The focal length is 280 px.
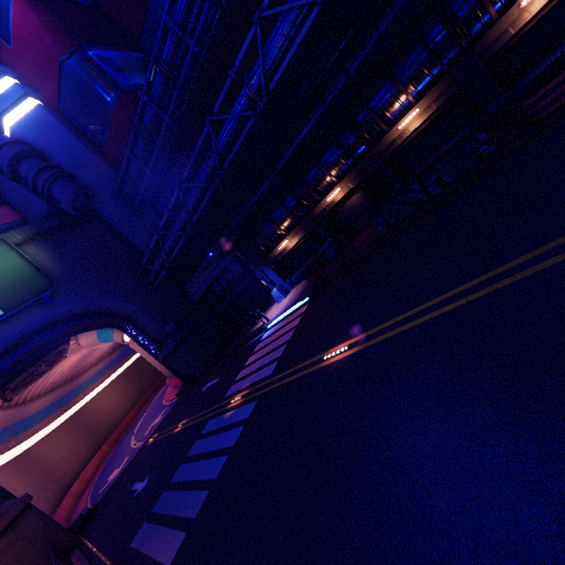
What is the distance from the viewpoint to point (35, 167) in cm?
2203

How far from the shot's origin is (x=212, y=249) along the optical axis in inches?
892

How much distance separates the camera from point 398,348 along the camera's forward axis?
6.49m

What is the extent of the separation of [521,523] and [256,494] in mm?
5430

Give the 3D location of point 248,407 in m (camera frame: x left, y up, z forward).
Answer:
(1.34, -4.91, 11.11)

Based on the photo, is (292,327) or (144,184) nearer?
(292,327)

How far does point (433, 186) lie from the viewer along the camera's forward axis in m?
11.6

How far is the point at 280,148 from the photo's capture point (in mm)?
17391

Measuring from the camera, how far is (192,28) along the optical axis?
16906 mm

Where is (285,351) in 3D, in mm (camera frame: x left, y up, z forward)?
(-138, -3086, 12578)

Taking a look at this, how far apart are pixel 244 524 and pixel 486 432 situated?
538 cm

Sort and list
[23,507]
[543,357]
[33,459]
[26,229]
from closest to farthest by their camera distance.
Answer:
[543,357]
[23,507]
[26,229]
[33,459]

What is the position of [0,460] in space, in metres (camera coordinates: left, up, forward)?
(26.94, -16.99, 26.98)

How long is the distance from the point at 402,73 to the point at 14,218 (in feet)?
102

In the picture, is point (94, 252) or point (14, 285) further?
point (94, 252)

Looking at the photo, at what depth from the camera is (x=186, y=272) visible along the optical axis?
1085 inches

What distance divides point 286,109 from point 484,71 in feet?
30.7

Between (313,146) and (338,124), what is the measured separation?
1540mm

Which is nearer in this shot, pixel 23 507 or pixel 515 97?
pixel 515 97

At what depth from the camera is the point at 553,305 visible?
4.30 metres

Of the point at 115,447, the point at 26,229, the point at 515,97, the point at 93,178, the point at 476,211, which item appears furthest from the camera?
the point at 115,447

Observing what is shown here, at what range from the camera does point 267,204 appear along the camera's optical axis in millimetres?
17812

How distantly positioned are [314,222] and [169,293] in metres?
16.8
